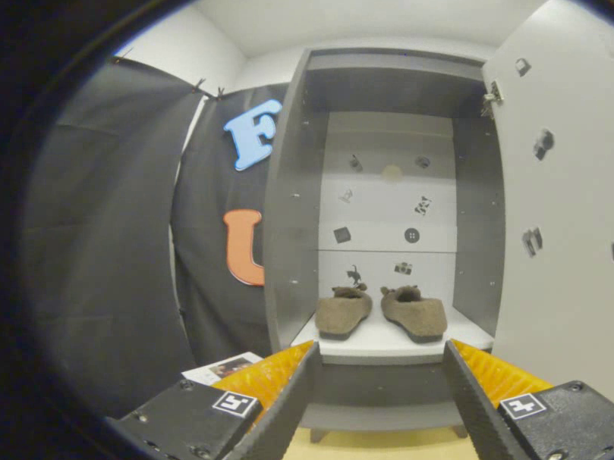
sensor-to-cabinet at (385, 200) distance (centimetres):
59.6
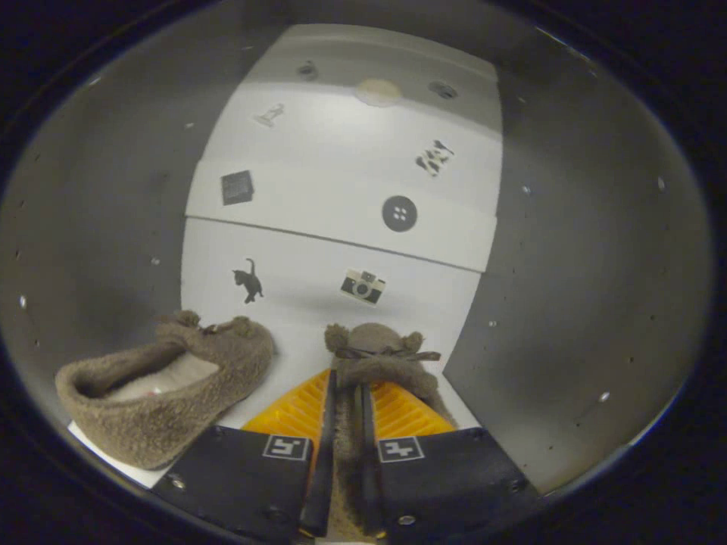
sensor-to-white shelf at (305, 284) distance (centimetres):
25.4
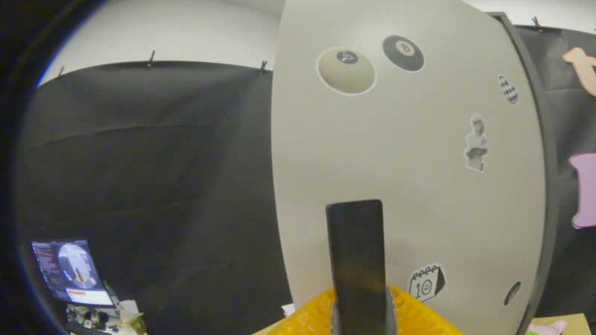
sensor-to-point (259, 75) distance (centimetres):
127.3
